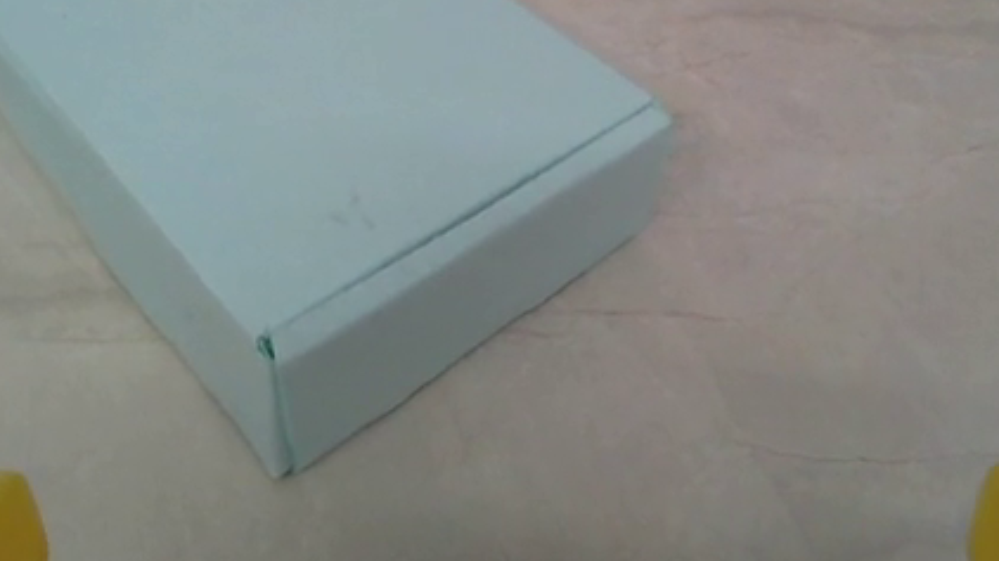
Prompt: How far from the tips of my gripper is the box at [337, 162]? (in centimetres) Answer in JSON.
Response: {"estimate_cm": 10.7}

